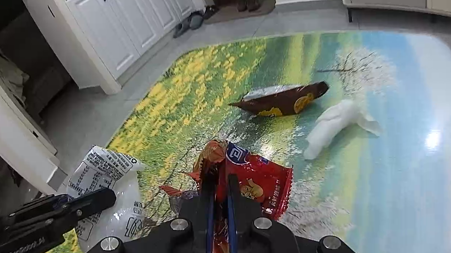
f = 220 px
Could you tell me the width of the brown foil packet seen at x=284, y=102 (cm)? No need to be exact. 4 centimeters.
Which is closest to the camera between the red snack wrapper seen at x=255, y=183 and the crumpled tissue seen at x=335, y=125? The red snack wrapper.
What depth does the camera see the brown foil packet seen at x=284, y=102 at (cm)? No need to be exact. 25 centimeters.
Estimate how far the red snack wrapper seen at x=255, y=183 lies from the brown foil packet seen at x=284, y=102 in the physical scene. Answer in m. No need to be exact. 0.15 meters.
